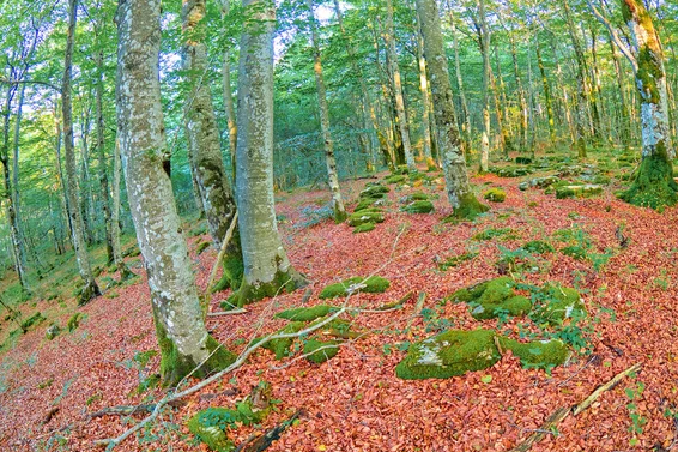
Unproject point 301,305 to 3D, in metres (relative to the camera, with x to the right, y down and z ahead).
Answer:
(-0.61, 1.29, 6.36)

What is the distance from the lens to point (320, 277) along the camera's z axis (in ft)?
25.7

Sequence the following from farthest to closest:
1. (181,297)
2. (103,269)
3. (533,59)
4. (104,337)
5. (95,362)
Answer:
(533,59) → (103,269) → (104,337) → (95,362) → (181,297)

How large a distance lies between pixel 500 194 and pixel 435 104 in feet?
11.8

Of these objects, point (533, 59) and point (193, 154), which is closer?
point (193, 154)

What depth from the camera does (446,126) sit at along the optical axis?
29.6 ft

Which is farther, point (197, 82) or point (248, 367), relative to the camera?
point (197, 82)

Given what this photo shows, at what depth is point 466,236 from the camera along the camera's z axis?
316 inches

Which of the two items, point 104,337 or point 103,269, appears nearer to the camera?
point 104,337

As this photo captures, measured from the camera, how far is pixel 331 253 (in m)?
9.55

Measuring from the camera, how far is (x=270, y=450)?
354 centimetres

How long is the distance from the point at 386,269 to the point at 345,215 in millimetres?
5589

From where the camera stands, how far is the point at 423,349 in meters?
4.25

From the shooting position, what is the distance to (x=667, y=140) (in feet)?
30.3

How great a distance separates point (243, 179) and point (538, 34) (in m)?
25.4

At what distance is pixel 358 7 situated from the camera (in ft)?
74.1

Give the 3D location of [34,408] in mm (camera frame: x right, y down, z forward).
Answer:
(-5028, 3008, 6532)

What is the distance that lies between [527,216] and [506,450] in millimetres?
6790

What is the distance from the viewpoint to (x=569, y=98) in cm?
3423

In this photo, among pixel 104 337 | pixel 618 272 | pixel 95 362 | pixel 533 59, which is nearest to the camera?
pixel 618 272

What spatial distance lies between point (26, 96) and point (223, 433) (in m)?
22.2

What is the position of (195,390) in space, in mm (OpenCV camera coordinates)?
(-1528, 1756, 4194)

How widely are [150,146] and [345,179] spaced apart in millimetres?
18929
